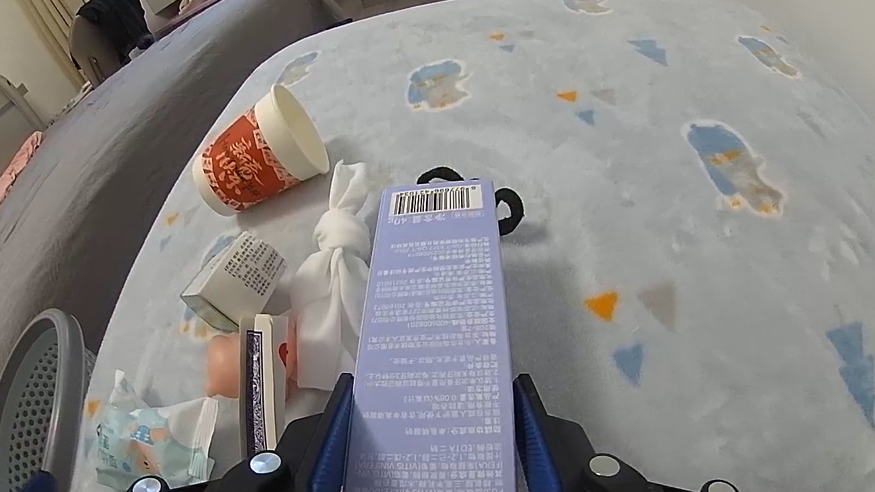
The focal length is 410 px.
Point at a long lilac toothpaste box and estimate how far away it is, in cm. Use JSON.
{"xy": [432, 365], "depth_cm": 10.9}
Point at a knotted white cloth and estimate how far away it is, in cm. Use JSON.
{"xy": [338, 266], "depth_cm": 19.6}
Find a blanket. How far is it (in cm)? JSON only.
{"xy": [697, 240], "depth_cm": 17.6}
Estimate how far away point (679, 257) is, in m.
0.174
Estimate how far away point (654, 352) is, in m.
0.155
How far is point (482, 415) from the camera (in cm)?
9.9
